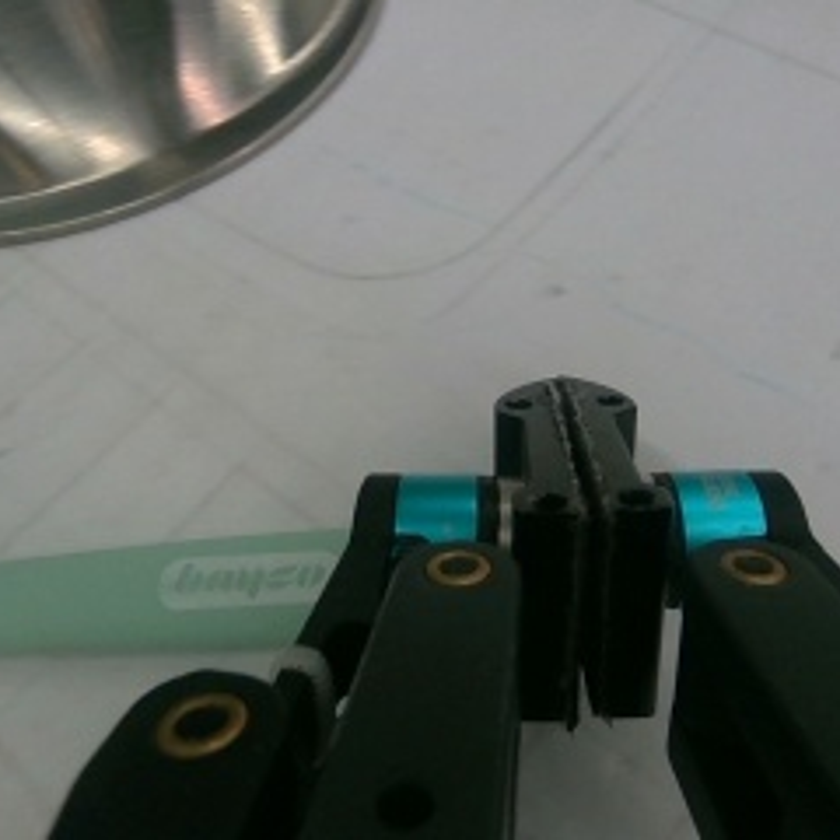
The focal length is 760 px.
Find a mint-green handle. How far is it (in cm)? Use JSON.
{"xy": [208, 593], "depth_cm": 9.6}
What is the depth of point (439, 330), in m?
0.13
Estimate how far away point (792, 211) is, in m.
0.14
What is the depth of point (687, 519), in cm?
7.6
